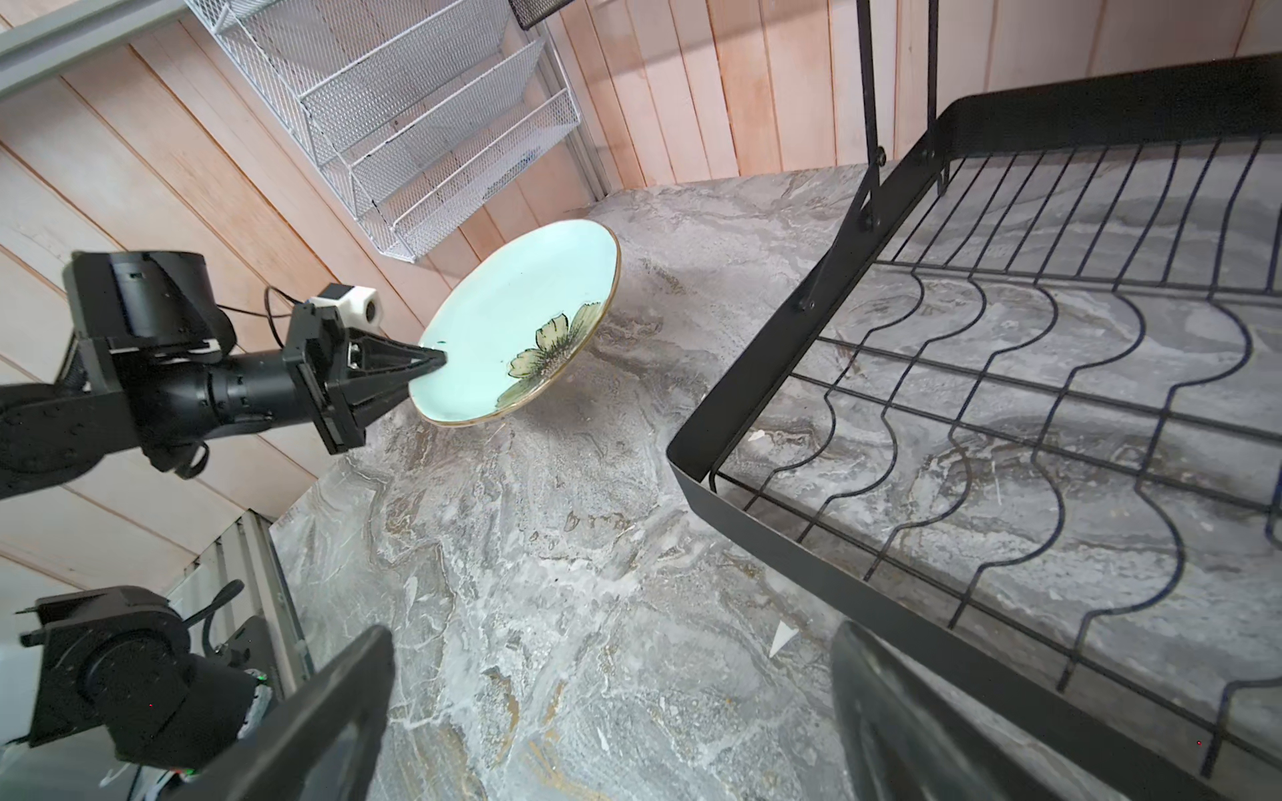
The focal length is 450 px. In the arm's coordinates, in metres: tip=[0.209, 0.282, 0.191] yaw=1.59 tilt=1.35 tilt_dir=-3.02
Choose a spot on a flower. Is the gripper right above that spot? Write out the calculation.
Flower: pixel (558, 338)
Spot straight below the gripper: below the picture
Error right in the picture ≈ -0.075 m
Error up in the picture ≈ 0.257 m
Picture right, in the arm's axes = (cos(yaw), sin(yaw)) = (cos(1.59), sin(1.59)) = (-0.019, 1.000)
Picture up, in the arm's axes = (-sin(yaw), cos(yaw)) = (-1.000, -0.019)
Move = error right · picture right + error up · picture up = -0.075 · (-0.019, 1.000) + 0.257 · (-1.000, -0.019) = (-0.256, -0.080) m
New position = tip + move = (0.209, 0.282) + (-0.256, -0.080) = (-0.047, 0.202) m
Length of the move = √((-0.256)² + (-0.080)²) = 0.268 m
Lined up (within 0.02 m)? 0.268 ≥ 0.02, so no
